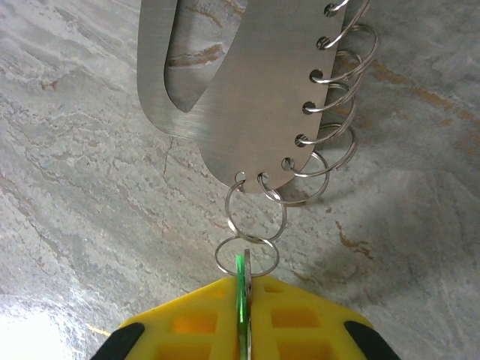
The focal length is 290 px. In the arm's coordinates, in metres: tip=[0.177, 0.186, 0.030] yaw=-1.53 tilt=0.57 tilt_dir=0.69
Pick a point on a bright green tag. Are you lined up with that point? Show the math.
Bright green tag: pixel (239, 282)
Where the gripper would land: (260, 275)
Error right in the image ≈ 0.003 m
Error up in the image ≈ 0.008 m, after correcting for the viewing angle (in raw pixels, the point is below the landing spot)
Image right, in the arm's axes = (cos(yaw), sin(yaw)) = (cos(-1.53), sin(-1.53)) = (0.041, -0.999)
Image up, in the arm's axes = (-sin(yaw), cos(yaw)) = (0.999, 0.041)
Move = error right · image right + error up · image up = 0.003 · (0.041, -0.999) + 0.008 · (0.999, 0.041) = (0.008, -0.003) m
Target = tip + move = (0.177, 0.186) + (0.008, -0.003) = (0.185, 0.183) m
Length of the move = √(0.008² + (-0.003)²) = 0.009 m
Lined up (within 0.02 m)? 0.009 < 0.02, so yes
